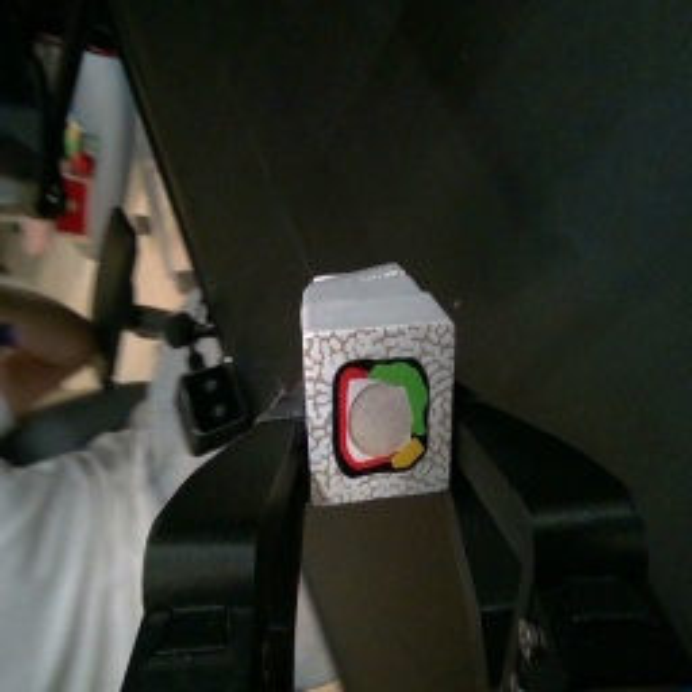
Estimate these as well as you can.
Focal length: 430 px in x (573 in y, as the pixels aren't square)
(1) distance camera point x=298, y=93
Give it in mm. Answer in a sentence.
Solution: Its depth is about 297 millimetres.
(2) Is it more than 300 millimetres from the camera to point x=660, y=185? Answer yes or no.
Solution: No
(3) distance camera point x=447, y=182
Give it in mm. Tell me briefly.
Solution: Around 226 millimetres.
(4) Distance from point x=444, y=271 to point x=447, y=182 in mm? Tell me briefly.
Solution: 36 millimetres or so.
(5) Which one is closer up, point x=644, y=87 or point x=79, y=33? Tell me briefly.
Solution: Point x=644, y=87, by the look of it.
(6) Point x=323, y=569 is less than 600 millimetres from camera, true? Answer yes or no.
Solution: Yes
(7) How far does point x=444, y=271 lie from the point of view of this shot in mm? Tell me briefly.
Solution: Around 227 millimetres.
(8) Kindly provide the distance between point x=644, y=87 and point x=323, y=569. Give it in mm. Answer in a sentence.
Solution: They're about 261 millimetres apart.
